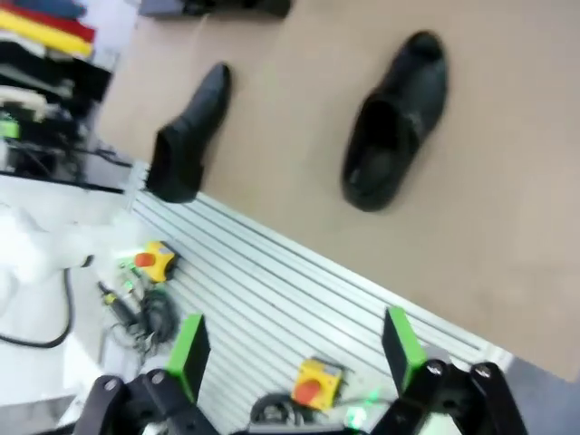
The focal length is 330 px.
### i need the depth for point [163, 354]
809 mm

### the camera and point [572, 275] less than 200 mm apart?
No

### Based on this photo, what's the distance between point [163, 354] and point [402, 98]?
830 mm

### Say which is nearer to the lens: point [457, 352] or point [402, 98].
Point [402, 98]

### What is the distance between the camera and point [269, 170]?
527 mm

### how far point [52, 163] from point [457, 352]
3691 mm

### Point [122, 31] closer than 1000 mm to the lens?
No

